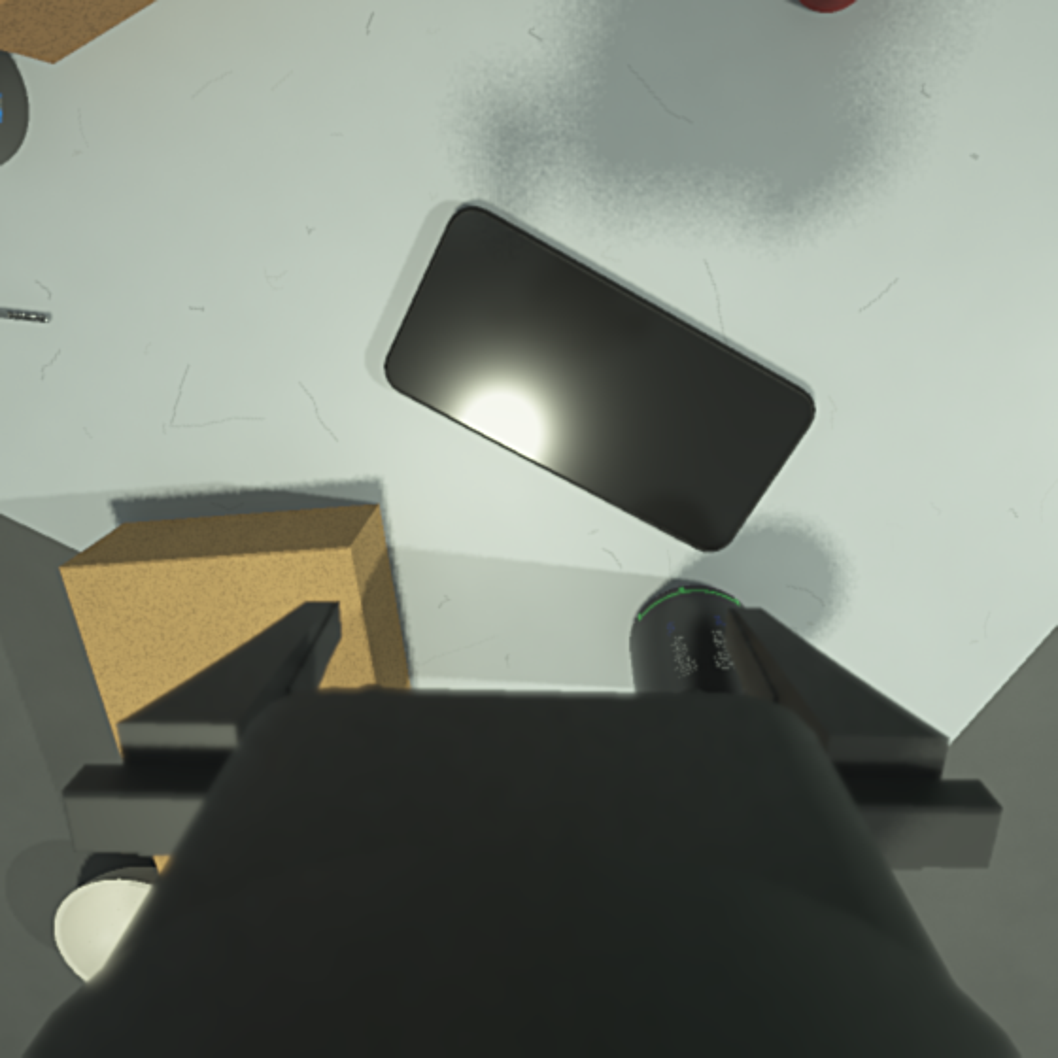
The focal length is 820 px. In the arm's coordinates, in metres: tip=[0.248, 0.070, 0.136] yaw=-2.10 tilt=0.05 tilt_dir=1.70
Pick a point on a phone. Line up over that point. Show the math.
Phone: at (594, 382)
Where the gripper would land: (556, 402)
Gap right in the picture ≈ 0.013 m
Gap up in the picture ≈ 0.008 m
Picture right, in the arm's axes = (cos(yaw), sin(yaw)) = (cos(-2.10), sin(-2.10)) = (-0.505, -0.863)
Picture up, in the arm's axes = (-sin(yaw), cos(yaw)) = (0.863, -0.505)
Move = gap right · picture right + gap up · picture up = 0.013 · (-0.505, -0.863) + 0.008 · (0.863, -0.505) = (0.000, -0.015) m
Target = tip + move = (0.248, 0.070) + (0.000, -0.015) = (0.248, 0.055) m
Length of the move = √(0.000² + (-0.015)²) = 0.015 m
Lined up already (within 0.02 m)? 0.015 < 0.02, so yes
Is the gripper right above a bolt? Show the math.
Bolt: at (25, 316)
Where the gripper would land: (556, 402)
Gap right in the picture ≈ -0.201 m
Gap up in the picture ≈ 0.027 m
Picture right, in the arm's axes = (cos(yaw), sin(yaw)) = (cos(-2.10), sin(-2.10)) = (-0.505, -0.863)
Picture up, in the arm's axes = (-sin(yaw), cos(yaw)) = (0.863, -0.505)
Move = gap right · picture right + gap up · picture up = -0.201 · (-0.505, -0.863) + 0.027 · (0.863, -0.505) = (0.125, 0.160) m
Target = tip + move = (0.248, 0.070) + (0.125, 0.160) = (0.373, 0.230) m
Length of the move = √(0.125² + 0.160²) = 0.203 m
Lined up (within 0.02 m)? 0.203 ≥ 0.02, so no
